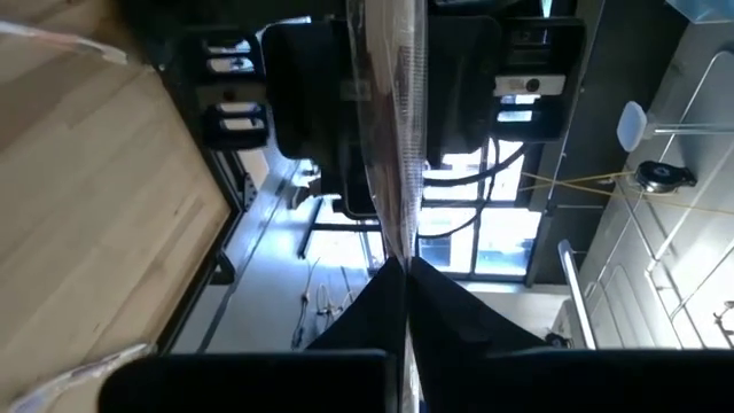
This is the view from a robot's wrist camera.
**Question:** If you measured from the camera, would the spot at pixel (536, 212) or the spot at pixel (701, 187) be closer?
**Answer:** The spot at pixel (701, 187)

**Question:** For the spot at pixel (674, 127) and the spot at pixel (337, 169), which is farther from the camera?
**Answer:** The spot at pixel (674, 127)

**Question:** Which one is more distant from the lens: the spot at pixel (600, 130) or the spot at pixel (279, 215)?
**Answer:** The spot at pixel (600, 130)

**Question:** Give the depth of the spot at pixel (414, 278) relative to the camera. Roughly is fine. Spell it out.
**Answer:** Nine centimetres

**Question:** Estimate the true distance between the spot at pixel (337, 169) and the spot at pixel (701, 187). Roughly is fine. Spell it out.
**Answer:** Three hundred forty-two centimetres

